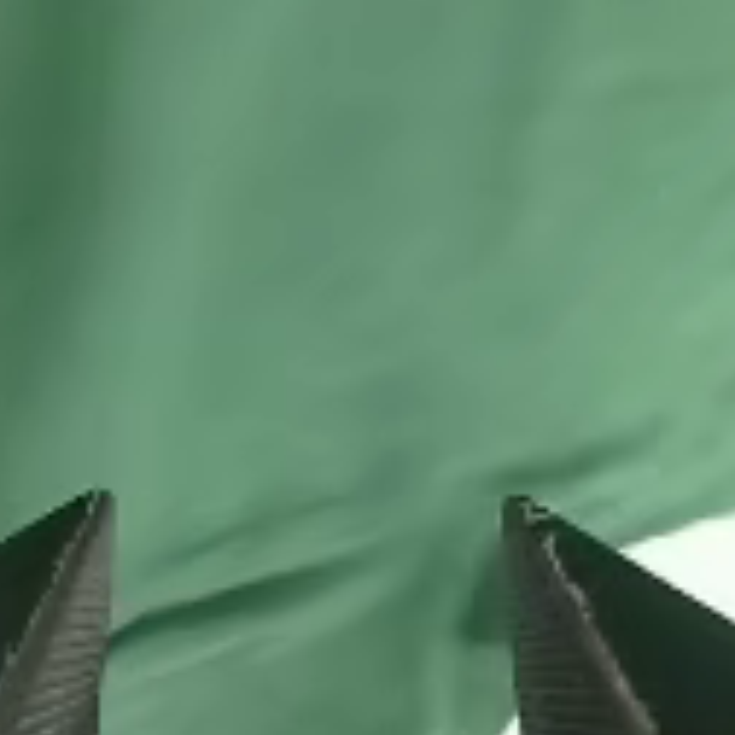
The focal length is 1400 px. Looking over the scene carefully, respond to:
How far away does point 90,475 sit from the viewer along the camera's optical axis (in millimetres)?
305

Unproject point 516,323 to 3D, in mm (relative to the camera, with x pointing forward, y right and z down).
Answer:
(371, 39, -12)

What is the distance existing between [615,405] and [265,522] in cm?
12.4

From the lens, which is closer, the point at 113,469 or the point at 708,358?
the point at 113,469

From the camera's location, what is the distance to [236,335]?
0.310 m

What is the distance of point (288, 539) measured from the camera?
36.1cm

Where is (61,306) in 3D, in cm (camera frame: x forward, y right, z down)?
(27.6, -6.1, -1.2)

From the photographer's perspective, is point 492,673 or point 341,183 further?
point 492,673

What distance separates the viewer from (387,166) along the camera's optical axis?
12.25 inches

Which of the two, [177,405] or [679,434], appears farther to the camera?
[679,434]

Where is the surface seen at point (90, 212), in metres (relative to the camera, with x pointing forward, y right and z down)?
(0.269, -0.053, -0.030)

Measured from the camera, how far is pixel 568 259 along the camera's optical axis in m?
0.370

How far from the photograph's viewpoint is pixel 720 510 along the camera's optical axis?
19.54 inches

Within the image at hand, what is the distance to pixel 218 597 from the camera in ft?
1.173

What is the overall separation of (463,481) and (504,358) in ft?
0.130

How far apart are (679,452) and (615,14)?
17.4 cm

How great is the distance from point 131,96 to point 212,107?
1.9cm

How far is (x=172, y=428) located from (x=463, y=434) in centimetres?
9.7

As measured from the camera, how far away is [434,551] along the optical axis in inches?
15.88

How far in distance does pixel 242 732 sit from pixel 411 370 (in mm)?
120

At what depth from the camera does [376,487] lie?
370mm
